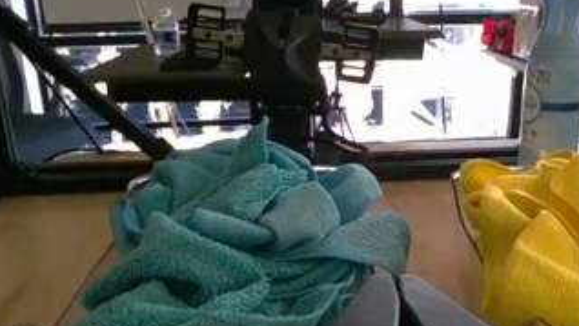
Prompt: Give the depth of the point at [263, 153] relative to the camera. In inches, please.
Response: 15.6 in

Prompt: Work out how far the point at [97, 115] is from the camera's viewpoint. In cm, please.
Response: 73.8 cm

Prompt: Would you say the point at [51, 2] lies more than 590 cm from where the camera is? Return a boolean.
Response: false

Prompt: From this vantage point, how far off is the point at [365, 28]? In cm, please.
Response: 58.6 cm

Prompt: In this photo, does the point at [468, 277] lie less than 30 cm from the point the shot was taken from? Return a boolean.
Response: false

